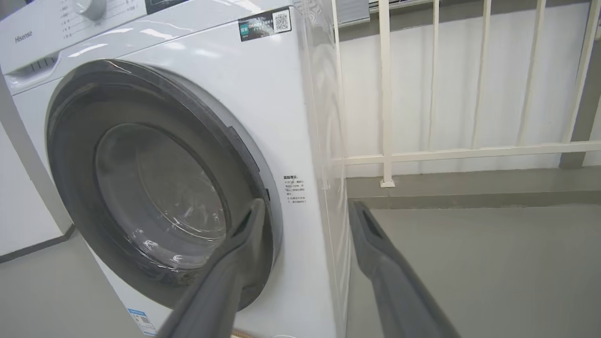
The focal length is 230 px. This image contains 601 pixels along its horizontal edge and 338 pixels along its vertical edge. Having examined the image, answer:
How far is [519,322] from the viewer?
0.514 m

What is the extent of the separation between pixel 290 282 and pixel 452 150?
3.376ft

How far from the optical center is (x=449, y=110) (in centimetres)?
102.1

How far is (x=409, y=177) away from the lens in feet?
3.992

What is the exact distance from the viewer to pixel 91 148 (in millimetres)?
400

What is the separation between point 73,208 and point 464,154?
1.367 meters

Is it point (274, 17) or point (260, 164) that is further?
point (260, 164)

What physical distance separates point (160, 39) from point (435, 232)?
1.017 meters

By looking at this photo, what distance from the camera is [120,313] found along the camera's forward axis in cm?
73.7

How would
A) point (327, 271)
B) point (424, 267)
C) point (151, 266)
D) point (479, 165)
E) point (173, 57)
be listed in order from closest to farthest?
point (173, 57)
point (327, 271)
point (151, 266)
point (424, 267)
point (479, 165)

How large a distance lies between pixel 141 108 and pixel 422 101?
1.090 m

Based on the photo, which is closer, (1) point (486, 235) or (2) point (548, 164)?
(1) point (486, 235)

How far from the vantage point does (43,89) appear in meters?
0.397

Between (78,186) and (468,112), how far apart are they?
4.407 ft

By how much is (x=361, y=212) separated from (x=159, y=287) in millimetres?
535

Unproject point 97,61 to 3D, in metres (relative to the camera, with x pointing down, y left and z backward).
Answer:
(-0.143, 0.270, -0.296)

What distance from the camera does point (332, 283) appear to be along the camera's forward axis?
399 millimetres

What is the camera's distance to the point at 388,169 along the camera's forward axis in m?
1.129

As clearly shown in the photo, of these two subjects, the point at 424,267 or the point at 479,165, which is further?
the point at 479,165

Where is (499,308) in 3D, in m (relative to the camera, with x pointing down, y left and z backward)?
(0.361, -0.513, -0.558)

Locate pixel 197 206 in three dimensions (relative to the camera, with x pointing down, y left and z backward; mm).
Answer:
(77, 199, -450)

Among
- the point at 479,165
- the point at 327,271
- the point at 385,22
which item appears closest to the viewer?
the point at 327,271

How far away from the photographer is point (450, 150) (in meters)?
1.068
